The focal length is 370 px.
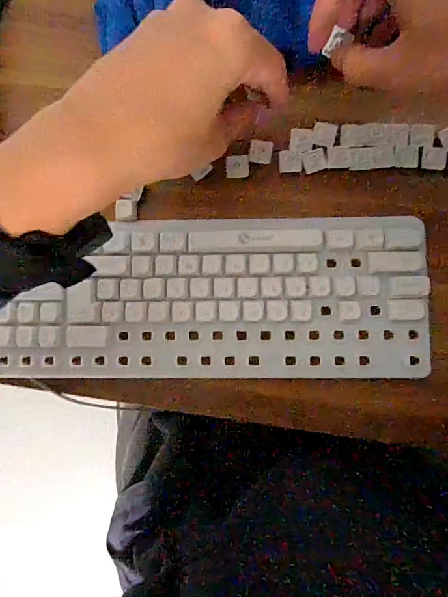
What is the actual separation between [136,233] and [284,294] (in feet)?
0.43

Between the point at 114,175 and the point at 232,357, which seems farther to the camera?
the point at 232,357

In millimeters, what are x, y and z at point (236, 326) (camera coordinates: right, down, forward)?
(10, 23, 294)

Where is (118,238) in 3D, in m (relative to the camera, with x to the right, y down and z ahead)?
(-0.086, -0.049, 0.302)

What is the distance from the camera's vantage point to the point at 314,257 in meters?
0.29

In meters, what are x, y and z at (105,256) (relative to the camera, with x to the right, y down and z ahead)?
(-0.097, -0.034, 0.301)

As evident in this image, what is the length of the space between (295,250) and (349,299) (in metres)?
0.06

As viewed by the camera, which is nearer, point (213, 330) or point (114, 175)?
point (114, 175)

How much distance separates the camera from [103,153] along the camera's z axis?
0.591 feet

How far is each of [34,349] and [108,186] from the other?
0.18m

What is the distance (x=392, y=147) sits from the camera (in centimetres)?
29.8

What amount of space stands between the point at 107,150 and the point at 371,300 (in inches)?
8.52

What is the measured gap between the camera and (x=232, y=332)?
0.29 metres

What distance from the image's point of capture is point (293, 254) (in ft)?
0.96

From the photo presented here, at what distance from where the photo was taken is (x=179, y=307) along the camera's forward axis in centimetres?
29.6

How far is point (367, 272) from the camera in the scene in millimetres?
291

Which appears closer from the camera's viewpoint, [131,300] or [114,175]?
[114,175]

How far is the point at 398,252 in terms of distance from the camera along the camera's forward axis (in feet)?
0.94

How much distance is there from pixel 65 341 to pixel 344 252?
0.23 metres

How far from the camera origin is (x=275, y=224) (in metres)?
0.29

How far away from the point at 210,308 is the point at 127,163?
5.42 inches
